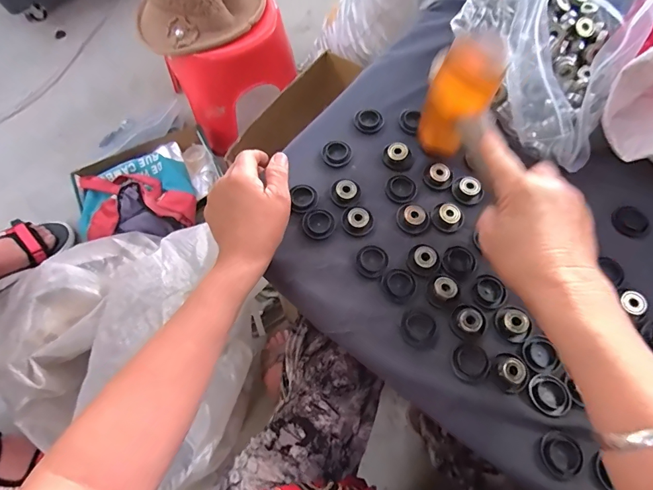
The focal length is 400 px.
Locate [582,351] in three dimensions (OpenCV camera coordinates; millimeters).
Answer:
(159, 66, 246)

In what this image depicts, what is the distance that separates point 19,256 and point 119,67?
668 millimetres

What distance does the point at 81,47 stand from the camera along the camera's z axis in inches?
48.39

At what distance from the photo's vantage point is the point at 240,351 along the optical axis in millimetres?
642

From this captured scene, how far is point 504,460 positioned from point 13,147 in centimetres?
130.4

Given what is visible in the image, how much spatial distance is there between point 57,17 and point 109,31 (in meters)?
0.152

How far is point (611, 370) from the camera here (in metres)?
0.235

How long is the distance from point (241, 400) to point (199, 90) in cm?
67.4

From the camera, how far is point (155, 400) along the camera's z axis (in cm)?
30.8

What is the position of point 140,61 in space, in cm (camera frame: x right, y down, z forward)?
(-57.0, -56.1, 122.1)

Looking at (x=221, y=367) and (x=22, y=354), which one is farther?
(x=221, y=367)

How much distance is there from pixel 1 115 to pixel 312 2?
3.090 ft

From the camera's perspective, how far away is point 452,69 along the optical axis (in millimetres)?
358

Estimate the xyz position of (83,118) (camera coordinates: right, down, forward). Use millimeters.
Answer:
(-705, -368, 1156)

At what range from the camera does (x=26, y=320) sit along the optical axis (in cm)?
53.7

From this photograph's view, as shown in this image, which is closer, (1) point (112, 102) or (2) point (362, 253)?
(2) point (362, 253)

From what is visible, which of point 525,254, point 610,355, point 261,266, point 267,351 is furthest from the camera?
point 267,351

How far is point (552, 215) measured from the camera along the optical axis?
0.910ft

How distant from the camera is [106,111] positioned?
1.175m

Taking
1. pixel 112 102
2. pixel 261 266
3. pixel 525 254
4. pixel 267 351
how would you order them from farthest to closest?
pixel 112 102 → pixel 267 351 → pixel 261 266 → pixel 525 254

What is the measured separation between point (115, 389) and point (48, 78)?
49.48 inches

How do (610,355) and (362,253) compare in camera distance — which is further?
(362,253)

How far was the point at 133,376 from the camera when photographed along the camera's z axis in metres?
0.313
